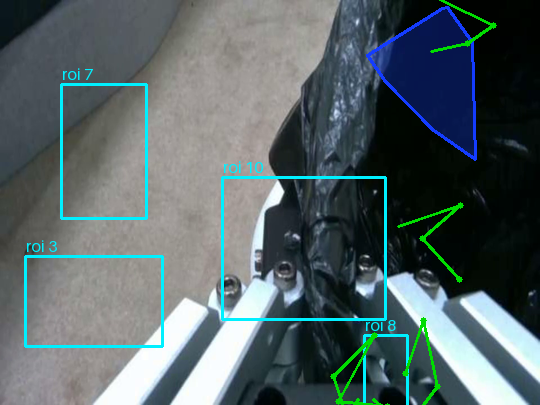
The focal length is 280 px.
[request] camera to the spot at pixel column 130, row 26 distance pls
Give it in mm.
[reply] 628 mm
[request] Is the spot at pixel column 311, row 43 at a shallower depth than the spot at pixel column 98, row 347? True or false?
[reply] false
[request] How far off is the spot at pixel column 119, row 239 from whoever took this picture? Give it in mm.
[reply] 504 mm
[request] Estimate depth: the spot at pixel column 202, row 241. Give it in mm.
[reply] 510 mm
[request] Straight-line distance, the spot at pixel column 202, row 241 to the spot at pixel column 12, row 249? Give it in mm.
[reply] 330 mm
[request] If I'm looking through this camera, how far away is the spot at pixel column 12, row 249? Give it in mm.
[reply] 483 mm
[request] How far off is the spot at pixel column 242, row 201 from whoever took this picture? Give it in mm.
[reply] 554 mm
